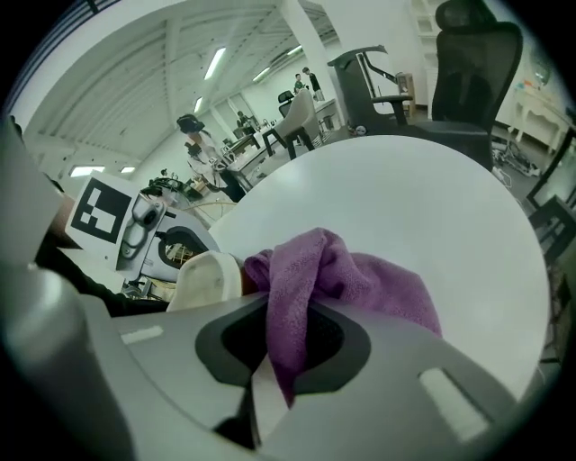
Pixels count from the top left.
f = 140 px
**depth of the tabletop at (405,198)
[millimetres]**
130 millimetres

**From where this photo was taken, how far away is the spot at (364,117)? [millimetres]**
1432 millimetres

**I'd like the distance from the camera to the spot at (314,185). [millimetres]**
224 millimetres

